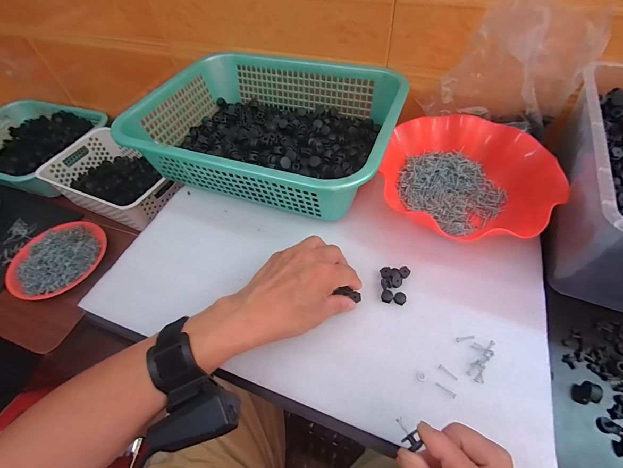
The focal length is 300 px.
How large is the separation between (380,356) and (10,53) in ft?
4.827

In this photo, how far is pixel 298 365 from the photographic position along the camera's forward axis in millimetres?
320

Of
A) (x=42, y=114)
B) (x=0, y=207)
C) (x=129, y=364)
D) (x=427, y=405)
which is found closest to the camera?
(x=129, y=364)

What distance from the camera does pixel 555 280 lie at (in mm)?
354

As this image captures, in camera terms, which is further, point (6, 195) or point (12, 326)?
point (6, 195)

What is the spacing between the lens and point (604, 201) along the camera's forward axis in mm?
261

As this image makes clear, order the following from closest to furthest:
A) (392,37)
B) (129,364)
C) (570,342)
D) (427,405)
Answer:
(129,364) < (427,405) < (570,342) < (392,37)

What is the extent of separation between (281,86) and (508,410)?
0.585 meters

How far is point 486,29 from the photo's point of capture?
380mm

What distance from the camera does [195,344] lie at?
255 millimetres

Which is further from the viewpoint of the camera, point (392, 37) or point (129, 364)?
point (392, 37)

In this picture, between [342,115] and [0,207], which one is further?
[0,207]

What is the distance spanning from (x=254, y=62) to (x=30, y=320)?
2.173ft

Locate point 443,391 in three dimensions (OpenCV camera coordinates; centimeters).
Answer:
(12.8, 15.3, 29.6)

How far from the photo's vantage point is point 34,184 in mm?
758

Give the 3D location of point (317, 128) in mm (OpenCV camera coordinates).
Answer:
(10, -177, 514)

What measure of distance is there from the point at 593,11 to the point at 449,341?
428 millimetres

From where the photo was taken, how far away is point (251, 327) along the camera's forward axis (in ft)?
0.878

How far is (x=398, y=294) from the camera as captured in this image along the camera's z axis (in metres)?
0.354

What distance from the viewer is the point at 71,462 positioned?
0.762ft

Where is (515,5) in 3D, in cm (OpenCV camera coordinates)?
(22.5, -25.1, 33.4)

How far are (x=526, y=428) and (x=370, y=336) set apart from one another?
0.508 feet

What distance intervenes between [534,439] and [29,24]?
144.3 centimetres
